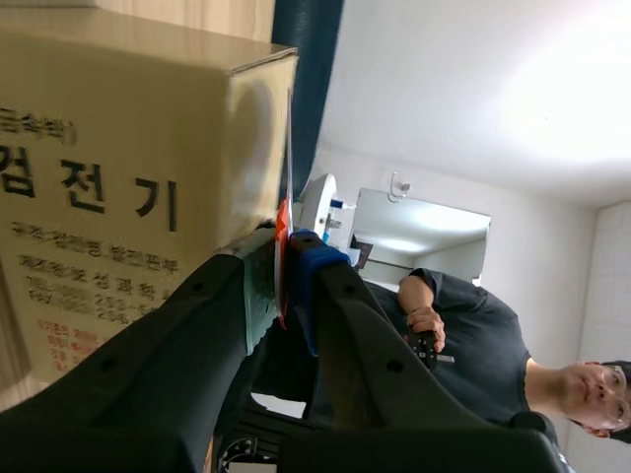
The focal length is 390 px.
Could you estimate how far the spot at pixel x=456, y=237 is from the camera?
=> That's 292.9 centimeters.
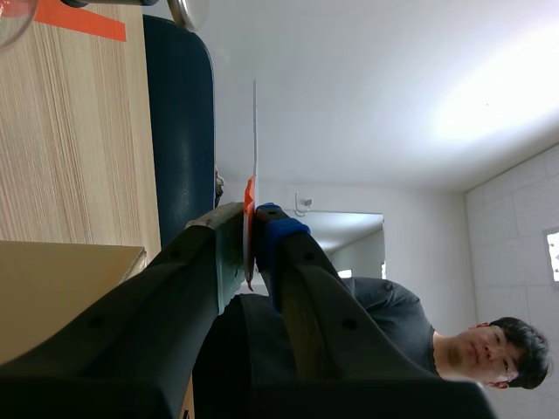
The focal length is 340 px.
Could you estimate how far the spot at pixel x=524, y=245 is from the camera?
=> That's 221.5 centimeters.
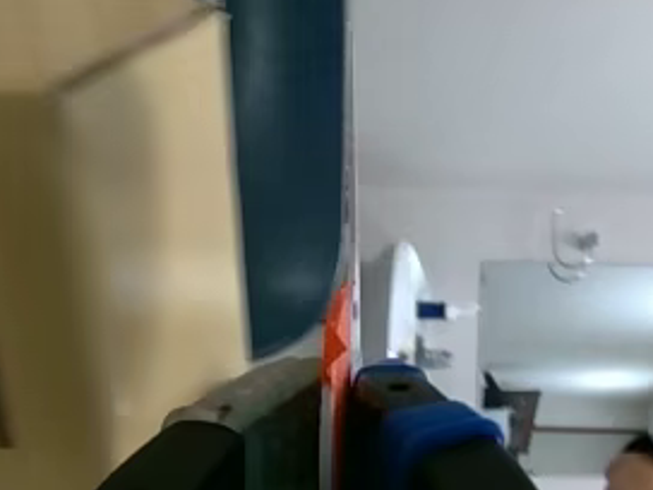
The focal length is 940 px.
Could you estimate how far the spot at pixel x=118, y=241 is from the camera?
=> That's 16.6 centimeters.
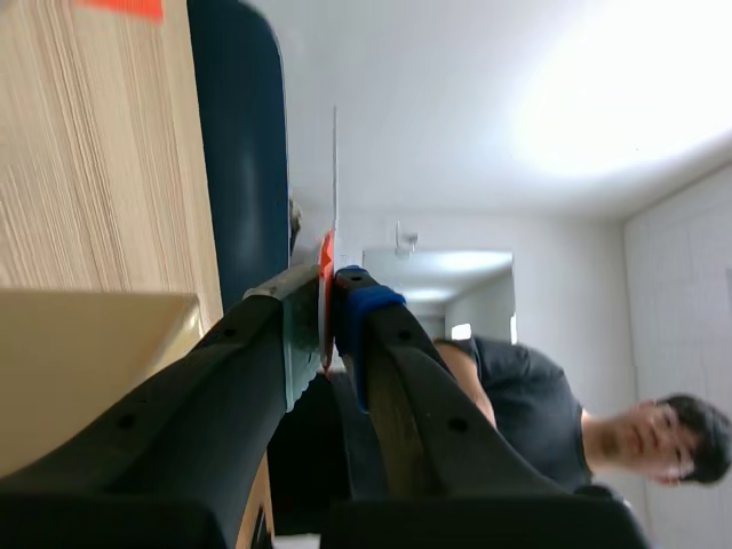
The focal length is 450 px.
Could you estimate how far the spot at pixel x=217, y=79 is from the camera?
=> That's 50.8 centimeters.
